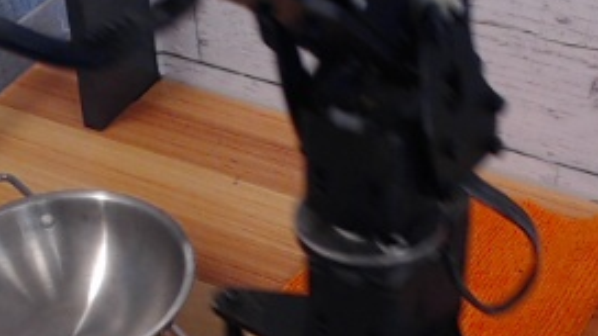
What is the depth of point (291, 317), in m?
0.388
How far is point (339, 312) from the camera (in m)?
0.359
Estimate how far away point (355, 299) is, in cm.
35.3
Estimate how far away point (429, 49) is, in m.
0.297
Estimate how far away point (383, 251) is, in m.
0.335
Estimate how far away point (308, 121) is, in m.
0.328
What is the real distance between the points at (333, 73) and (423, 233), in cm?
4.6
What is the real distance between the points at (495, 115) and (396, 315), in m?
0.058
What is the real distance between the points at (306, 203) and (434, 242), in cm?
3.4
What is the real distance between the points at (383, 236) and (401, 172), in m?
0.018
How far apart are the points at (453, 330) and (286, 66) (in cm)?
9.6
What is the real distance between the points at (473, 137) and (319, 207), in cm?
4.3
